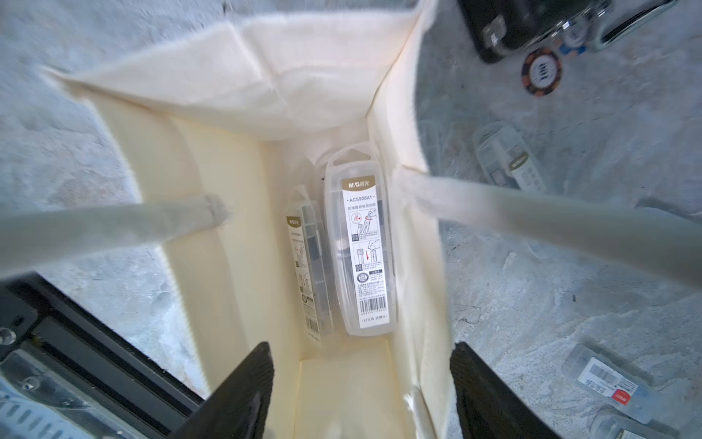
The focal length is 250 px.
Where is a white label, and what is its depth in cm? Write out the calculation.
Position in the image: (362, 207)
Opposite edges: (358, 177), (374, 325)
Apparent span = sqrt((374 - 358)**2 + (325 - 177)**2) = 149 px
Physical span ~ 10.9 cm
Distance from the camera = focal length * physical span / apparent span = 250 * 10.9 / 149 = 18.3 cm
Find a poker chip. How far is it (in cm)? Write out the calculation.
Position in the image: (542, 70)
Opposite edges: (526, 57), (556, 87)
Apparent span = sqrt((556 - 526)**2 + (87 - 57)**2) = 42 px
Physical span ~ 4.2 cm
Distance from the camera = focal length * physical span / apparent span = 250 * 4.2 / 42 = 25.0 cm
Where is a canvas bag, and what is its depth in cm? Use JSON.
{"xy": [335, 66], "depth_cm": 9.9}
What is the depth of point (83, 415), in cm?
24.1
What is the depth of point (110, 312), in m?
0.234
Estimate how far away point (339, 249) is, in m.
0.185
